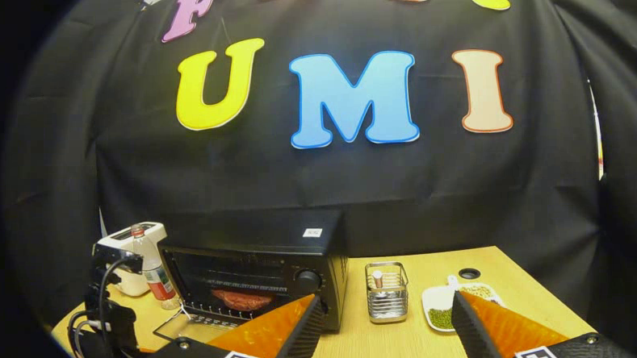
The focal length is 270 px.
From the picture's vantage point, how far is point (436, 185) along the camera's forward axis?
64.9 cm

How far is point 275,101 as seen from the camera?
2.348 ft

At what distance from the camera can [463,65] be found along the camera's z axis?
0.605 m

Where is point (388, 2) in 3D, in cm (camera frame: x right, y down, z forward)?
(17.6, -65.6, 63.4)

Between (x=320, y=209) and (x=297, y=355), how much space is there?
63.1cm

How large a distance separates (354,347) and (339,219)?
28.4 centimetres

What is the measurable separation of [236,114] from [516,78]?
860 mm

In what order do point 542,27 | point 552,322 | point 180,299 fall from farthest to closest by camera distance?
point 542,27, point 180,299, point 552,322

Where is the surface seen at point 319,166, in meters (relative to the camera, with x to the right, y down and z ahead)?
(0.002, -0.039, 0.710)

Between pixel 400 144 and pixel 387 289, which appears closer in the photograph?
pixel 387 289

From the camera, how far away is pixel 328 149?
2.303 feet

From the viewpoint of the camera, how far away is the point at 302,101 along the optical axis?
0.701 metres

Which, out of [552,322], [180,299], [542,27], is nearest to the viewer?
[552,322]

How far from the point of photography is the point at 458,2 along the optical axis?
0.591 m

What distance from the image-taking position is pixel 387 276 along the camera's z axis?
1.484 feet

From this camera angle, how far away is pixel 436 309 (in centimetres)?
37.9

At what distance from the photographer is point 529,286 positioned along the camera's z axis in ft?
1.214

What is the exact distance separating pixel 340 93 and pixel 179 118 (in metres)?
0.547

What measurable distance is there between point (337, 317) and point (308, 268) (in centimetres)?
11.9

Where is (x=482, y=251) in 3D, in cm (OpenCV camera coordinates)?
(45.4, 23.7, 59.9)

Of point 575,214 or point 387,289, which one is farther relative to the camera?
point 575,214

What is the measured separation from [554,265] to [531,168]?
0.382m

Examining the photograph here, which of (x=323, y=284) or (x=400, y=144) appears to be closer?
(x=323, y=284)
